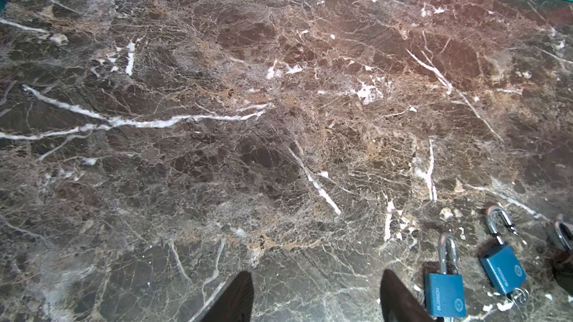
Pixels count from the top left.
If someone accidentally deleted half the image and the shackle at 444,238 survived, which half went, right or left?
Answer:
left
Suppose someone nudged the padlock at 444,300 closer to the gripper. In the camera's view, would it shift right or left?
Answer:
left
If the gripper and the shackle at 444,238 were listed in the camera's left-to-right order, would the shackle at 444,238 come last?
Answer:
yes
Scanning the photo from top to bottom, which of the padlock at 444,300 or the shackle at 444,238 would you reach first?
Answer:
the shackle
